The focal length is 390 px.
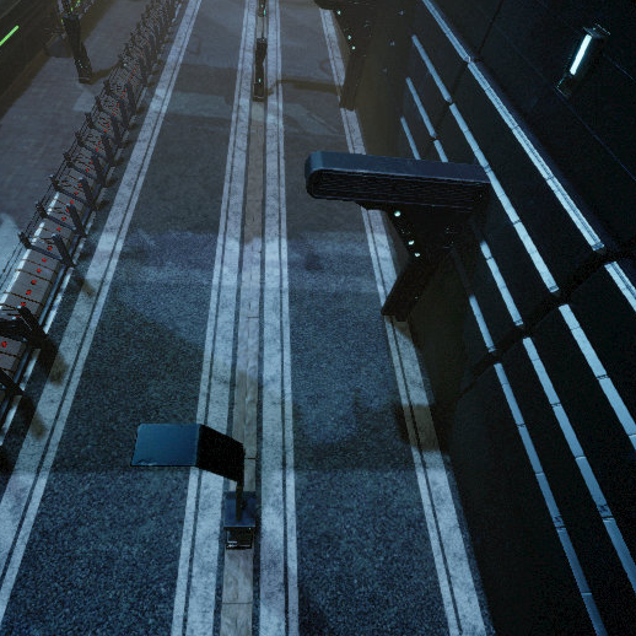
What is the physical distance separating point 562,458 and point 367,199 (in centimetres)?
540

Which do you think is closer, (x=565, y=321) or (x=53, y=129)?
(x=565, y=321)

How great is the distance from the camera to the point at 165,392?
9.32 m

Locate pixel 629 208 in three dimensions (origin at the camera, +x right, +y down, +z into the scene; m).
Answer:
(4.03, -1.45, 5.25)

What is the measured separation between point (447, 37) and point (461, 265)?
5866mm

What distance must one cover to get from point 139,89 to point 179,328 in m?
12.7

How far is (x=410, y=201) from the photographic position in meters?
8.02

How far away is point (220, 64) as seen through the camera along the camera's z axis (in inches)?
750

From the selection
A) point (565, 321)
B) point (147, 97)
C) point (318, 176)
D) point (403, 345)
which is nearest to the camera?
point (565, 321)

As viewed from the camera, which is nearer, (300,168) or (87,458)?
(87,458)

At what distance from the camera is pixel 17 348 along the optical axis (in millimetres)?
8902

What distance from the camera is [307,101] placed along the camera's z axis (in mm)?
18275

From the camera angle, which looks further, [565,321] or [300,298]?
[300,298]

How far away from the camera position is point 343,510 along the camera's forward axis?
8.64m

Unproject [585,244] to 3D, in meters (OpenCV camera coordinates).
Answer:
(3.72, -1.05, 5.66)

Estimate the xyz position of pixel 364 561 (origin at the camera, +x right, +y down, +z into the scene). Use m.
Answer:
(0.88, 4.79, 8.20)

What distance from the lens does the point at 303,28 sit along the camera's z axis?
23375 millimetres

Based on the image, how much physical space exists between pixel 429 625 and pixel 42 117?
19.8m

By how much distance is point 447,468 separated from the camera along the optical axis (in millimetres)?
9548

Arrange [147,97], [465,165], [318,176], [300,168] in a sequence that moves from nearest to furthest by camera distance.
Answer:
[318,176]
[465,165]
[300,168]
[147,97]

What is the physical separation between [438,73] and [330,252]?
19.1 feet

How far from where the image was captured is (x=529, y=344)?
681 centimetres

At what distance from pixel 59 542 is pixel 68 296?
19.3 feet
